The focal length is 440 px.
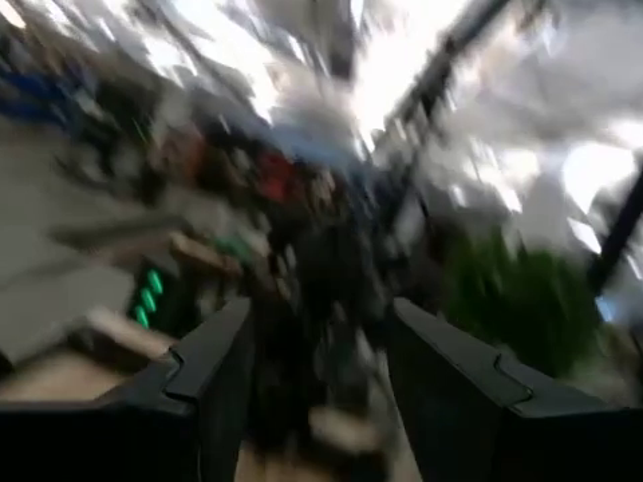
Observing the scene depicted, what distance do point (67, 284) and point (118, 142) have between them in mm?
2708

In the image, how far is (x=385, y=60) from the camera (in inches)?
177.84

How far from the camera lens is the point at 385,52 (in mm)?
4489

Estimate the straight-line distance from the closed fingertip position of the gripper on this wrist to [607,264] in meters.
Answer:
0.670

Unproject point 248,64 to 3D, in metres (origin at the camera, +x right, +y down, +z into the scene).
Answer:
(-0.823, -1.969, 4.802)

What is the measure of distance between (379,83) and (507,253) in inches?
172.60

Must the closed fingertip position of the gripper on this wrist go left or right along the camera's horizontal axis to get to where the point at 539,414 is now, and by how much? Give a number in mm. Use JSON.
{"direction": "right", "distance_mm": 26}

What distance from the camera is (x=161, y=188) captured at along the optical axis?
5.175 meters

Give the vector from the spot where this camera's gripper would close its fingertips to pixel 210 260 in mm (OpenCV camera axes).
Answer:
(-453, 59, 1626)

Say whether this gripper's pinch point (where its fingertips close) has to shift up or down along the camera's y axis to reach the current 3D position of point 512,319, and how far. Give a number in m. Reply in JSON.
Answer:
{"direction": "down", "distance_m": 0.075}

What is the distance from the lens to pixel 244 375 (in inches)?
3.48

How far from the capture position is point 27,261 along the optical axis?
2.854 metres

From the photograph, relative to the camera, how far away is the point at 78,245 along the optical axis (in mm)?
3496

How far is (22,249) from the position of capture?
2.988 m

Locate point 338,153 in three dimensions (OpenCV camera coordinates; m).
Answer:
(0.173, -0.963, 4.801)

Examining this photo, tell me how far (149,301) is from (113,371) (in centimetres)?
188.6

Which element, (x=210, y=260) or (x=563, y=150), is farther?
(x=563, y=150)

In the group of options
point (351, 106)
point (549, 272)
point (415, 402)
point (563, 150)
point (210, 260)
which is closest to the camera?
point (415, 402)

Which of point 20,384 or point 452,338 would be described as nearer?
point 452,338

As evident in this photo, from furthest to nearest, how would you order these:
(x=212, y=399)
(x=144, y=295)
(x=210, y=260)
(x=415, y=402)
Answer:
(x=144, y=295), (x=210, y=260), (x=415, y=402), (x=212, y=399)

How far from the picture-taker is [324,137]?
4.813m

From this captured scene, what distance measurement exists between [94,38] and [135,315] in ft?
12.200

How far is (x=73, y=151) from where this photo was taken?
4.938 m

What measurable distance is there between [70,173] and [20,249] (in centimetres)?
236.1

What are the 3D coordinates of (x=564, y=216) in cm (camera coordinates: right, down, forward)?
(211.5, -21.6, 393.4)

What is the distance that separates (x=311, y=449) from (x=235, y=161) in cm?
462.1

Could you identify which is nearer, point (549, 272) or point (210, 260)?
point (549, 272)
